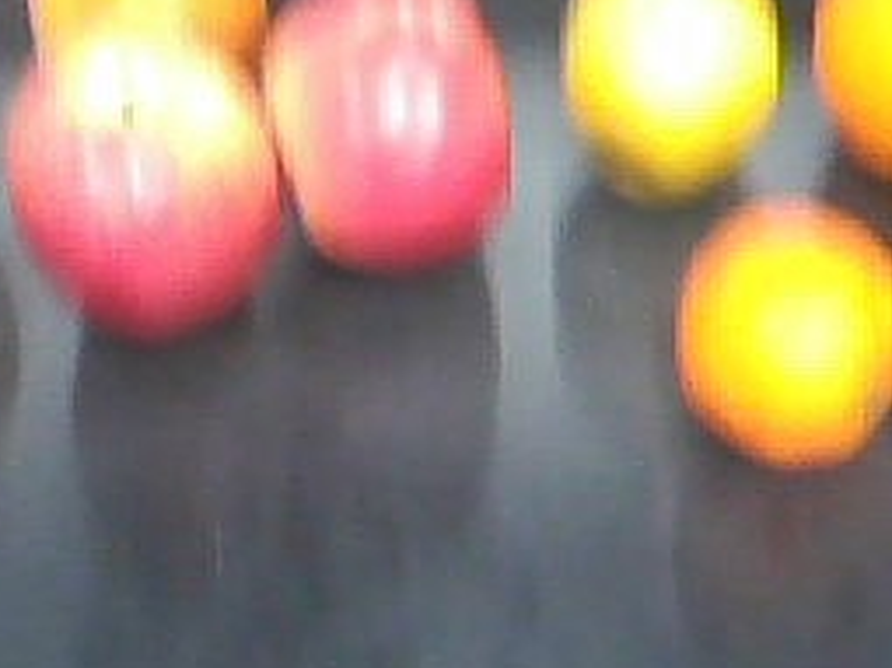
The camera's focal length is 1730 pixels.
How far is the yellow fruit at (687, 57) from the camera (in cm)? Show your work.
Actual span ≈ 8.0 cm
Opposite edges: (564, 57), (778, 57)
Span in the image = 778 − 564 = 214 px
Distance = focal length × actual span ÷ span in the image = 1730 × 8.0 ÷ 214 = 64.7 cm
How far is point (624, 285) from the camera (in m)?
0.66
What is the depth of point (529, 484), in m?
0.60
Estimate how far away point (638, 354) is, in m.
0.64
